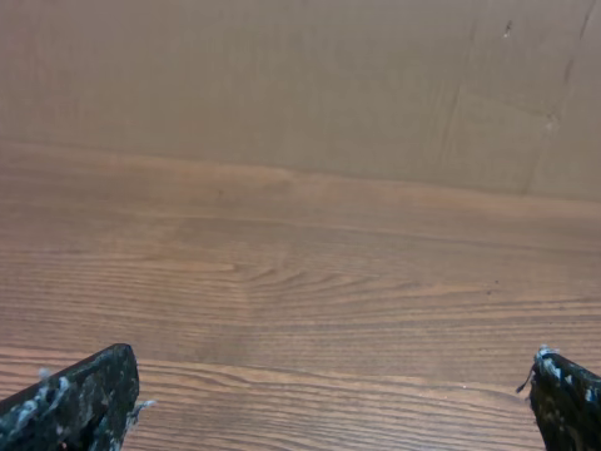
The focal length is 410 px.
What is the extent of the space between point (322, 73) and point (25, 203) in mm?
393

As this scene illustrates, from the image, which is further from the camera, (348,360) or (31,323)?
(31,323)

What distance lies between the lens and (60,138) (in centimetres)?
64.2

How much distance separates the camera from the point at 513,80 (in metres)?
0.535

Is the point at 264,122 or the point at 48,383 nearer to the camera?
the point at 48,383

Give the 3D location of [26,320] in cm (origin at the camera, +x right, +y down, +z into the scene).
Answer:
(-20.9, 7.3, 33.2)

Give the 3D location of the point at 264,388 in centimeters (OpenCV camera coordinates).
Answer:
(-2.4, 11.3, 28.5)

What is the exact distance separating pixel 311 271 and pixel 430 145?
304 mm

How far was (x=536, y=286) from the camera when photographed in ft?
1.319

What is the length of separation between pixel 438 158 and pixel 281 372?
1.396ft

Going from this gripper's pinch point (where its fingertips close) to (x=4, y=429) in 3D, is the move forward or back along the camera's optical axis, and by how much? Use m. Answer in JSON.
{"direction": "back", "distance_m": 0.031}

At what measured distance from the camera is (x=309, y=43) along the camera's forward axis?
54.3 cm

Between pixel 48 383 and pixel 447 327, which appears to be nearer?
pixel 48 383

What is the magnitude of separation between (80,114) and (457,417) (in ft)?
2.052

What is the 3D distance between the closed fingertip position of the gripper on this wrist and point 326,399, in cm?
20.4

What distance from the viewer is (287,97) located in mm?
578

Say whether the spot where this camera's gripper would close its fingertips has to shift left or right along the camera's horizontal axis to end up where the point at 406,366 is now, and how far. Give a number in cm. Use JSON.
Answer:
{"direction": "right", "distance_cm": 7.3}

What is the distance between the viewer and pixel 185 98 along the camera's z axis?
1.949 ft

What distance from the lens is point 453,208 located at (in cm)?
54.7

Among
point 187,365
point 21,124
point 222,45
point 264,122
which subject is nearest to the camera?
point 187,365

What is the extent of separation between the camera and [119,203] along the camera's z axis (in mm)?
501

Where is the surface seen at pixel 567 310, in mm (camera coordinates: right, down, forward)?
(260, 83, 370)

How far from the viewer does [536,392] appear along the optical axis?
0.089 m

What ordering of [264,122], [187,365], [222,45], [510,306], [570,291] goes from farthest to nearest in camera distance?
[264,122] > [222,45] > [570,291] > [510,306] > [187,365]

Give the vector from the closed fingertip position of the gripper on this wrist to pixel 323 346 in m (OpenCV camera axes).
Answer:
(0.010, 0.062, 0.227)

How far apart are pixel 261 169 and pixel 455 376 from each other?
0.411 metres

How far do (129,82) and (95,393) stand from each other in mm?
593
